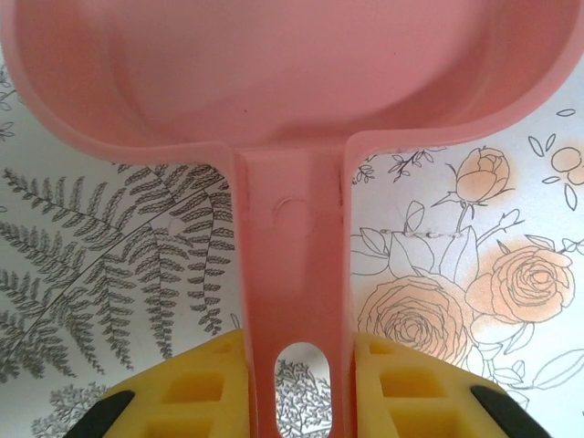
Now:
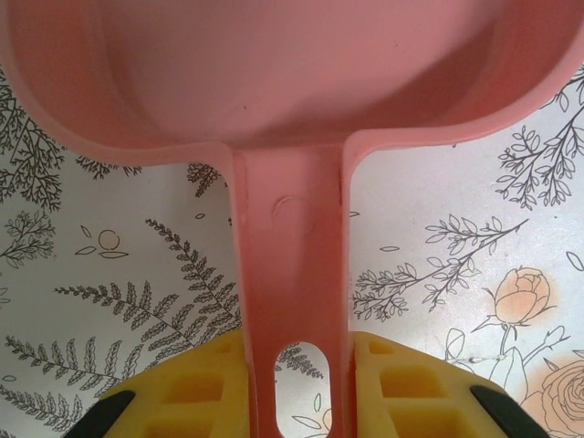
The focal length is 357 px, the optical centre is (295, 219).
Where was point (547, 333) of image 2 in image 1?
[503, 215]
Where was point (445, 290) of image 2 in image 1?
[411, 162]
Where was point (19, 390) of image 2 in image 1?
[9, 222]
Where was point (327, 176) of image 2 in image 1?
moved
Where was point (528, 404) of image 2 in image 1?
[478, 285]
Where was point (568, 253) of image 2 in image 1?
[529, 138]
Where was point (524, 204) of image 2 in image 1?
hidden
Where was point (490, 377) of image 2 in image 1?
[444, 254]
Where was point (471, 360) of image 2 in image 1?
[428, 235]
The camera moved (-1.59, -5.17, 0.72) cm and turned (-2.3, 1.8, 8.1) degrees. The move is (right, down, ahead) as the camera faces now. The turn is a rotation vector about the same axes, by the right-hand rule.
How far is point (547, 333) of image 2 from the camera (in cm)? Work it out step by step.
In image 1: (503, 215)
Lens distortion: small
Corrected for the turn = (503, 215) rotated by (2.3, -1.8, -8.1) degrees = (485, 173)
Disparity in y = 173 - 333 = -160 px
Pixels from centre = 173 - 219 = -46 px
Depth = (focal length * move down - pixels from centre * move ahead) / disparity = (357 * (-5.17) - (-46) * 0.72) / (-160) = (-1845.69 - (-33.12)) / (-160) = -1812.57 / (-160) = 11.3 cm
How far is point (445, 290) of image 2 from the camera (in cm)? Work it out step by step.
In image 1: (411, 162)
Lens distortion: small
Corrected for the turn = (411, 162) rotated by (2.3, -1.8, -8.1) degrees = (389, 133)
Disparity in y = 133 - 290 = -157 px
Pixels from centre = 133 - 219 = -86 px
Depth = (focal length * move down - pixels from centre * move ahead) / disparity = (357 * (-5.17) - (-86) * 0.72) / (-157) = (-1845.69 - (-61.92)) / (-157) = -1783.77 / (-157) = 11.4 cm
